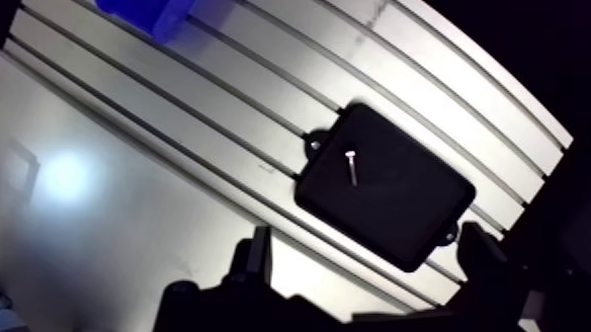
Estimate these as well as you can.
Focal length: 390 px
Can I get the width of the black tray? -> approx. 152 mm
